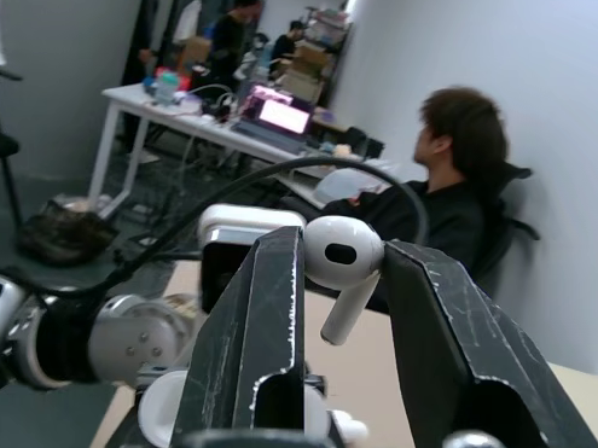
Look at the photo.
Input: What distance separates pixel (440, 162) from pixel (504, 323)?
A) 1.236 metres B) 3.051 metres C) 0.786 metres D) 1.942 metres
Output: A
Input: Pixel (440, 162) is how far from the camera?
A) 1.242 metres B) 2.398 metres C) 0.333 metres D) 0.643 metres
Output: A
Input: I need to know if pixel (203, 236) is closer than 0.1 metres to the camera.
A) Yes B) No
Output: B
